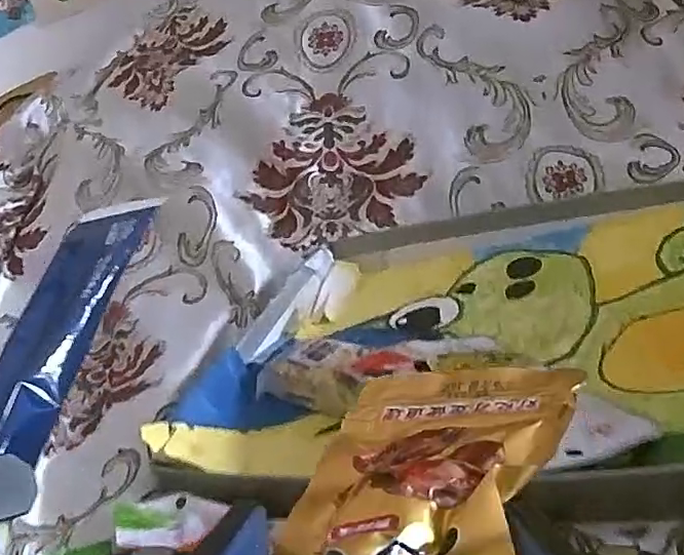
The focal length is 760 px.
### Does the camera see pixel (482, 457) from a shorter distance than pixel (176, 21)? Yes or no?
yes

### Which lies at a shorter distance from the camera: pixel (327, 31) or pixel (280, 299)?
pixel (280, 299)

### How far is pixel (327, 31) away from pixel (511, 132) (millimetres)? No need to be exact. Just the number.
241

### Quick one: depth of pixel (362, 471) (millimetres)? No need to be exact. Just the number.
137

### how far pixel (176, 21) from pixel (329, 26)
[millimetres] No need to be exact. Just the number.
218

